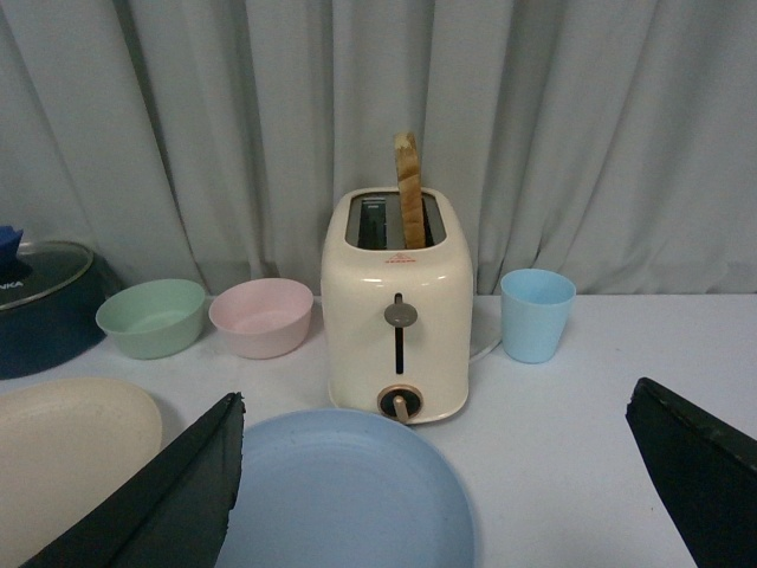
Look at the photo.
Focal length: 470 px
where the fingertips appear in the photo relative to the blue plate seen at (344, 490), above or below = above
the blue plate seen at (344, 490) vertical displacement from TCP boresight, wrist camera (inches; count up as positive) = -10.0
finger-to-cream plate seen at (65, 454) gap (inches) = 17.1
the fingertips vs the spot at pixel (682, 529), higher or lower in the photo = higher
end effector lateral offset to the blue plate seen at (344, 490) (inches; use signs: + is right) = -1.4
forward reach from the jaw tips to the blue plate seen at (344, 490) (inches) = 6.5
